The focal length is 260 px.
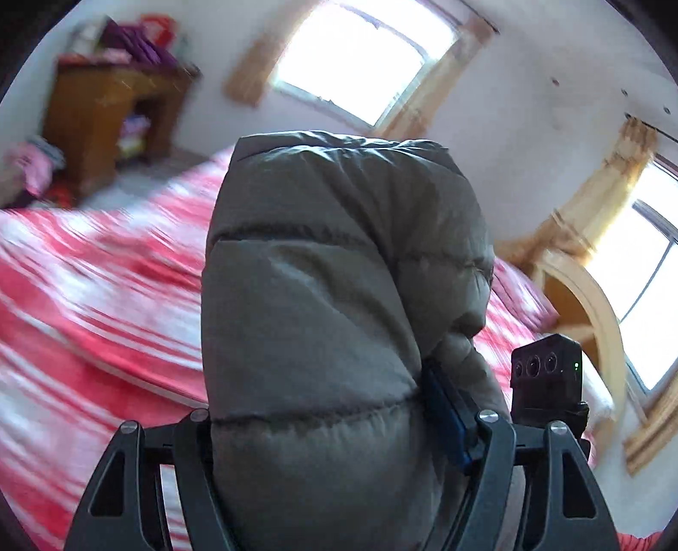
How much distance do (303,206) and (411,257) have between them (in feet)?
0.147

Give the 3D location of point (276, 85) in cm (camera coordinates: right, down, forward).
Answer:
(-48.7, -151.4, 164.1)

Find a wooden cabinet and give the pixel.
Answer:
(112, 114)

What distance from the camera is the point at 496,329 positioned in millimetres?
778

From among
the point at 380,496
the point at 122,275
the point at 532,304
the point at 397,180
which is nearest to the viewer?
the point at 380,496

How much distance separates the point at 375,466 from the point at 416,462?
1.9 centimetres

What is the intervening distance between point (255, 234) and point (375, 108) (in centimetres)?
233.7

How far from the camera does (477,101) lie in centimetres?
171.3

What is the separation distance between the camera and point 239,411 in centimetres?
6.3

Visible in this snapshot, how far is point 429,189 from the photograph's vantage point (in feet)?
0.343

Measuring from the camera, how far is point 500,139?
1.900m

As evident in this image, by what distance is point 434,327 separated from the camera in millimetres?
98

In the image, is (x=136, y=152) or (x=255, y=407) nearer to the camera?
(x=255, y=407)

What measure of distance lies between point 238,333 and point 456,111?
2477 mm

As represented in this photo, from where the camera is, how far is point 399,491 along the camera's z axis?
0.062 m

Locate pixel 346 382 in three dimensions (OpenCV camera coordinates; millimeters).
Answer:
(2, 31, 72)

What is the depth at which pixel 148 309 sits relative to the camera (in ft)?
0.695

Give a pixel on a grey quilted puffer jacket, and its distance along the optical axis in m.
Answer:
(323,298), 0.080 m

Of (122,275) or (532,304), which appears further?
(532,304)
